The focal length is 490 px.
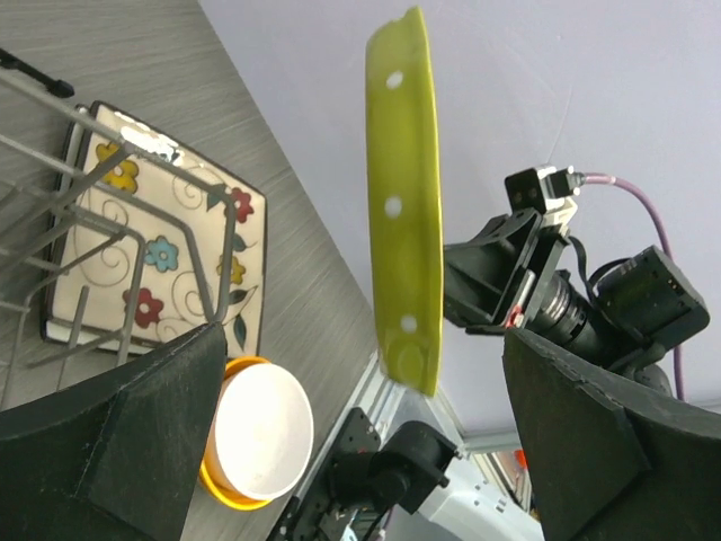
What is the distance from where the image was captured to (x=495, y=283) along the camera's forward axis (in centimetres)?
36.3

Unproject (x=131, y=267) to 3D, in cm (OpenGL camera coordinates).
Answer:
(-20.2, 0.3, -43.2)

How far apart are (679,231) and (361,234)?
43.4 cm

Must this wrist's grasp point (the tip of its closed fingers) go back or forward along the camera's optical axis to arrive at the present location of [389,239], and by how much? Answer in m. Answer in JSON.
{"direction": "forward", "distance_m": 0.034}

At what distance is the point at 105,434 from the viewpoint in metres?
0.082

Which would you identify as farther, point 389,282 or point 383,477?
point 383,477

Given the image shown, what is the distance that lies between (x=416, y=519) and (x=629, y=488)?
0.654m

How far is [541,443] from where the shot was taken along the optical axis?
11.4cm

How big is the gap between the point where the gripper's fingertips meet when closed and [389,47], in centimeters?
11.2

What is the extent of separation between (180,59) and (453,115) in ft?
1.135

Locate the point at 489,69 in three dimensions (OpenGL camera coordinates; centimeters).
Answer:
(15.8, 24.6, -59.0)

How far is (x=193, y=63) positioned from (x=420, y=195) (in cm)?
54.2

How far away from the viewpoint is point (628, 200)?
623mm

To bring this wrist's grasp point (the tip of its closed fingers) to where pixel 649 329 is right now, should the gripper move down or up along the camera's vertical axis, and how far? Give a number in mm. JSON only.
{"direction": "down", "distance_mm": 28}

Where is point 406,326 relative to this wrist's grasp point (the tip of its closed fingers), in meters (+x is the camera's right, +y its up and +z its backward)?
(0.018, -0.004, -0.046)

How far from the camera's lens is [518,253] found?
0.366 meters

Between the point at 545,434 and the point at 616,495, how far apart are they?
31 mm

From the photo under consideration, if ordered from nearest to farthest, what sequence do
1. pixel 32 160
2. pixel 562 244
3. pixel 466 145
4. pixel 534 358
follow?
pixel 534 358 → pixel 562 244 → pixel 32 160 → pixel 466 145

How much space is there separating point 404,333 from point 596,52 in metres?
0.506

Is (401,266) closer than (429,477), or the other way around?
(401,266)

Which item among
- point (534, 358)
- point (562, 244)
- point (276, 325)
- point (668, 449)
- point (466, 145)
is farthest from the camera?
point (466, 145)

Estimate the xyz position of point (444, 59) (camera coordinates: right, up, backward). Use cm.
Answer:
(10.5, 26.2, -60.1)

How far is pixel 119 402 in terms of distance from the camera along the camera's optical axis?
0.087 metres

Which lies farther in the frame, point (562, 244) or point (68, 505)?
point (562, 244)

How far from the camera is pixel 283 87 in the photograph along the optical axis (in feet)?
2.259

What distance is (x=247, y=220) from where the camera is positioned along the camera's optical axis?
563 mm

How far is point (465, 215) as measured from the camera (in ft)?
2.291
